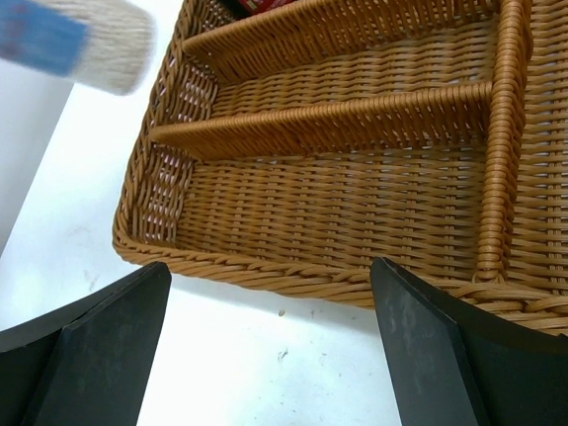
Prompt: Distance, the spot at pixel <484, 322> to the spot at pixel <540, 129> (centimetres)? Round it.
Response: 16 centimeters

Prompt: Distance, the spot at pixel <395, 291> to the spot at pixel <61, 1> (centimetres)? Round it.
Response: 22 centimeters

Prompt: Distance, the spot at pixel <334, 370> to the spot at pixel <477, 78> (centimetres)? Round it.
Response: 19 centimeters

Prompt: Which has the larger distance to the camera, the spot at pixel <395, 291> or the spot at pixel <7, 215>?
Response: The spot at pixel <7, 215>

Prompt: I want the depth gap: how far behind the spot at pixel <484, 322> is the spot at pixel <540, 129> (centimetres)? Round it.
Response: 12 centimeters

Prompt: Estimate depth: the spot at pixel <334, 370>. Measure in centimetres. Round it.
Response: 23 centimeters

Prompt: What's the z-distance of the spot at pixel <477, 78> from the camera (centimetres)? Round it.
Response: 23 centimeters

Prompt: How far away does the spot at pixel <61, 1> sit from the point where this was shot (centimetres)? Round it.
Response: 21 centimeters

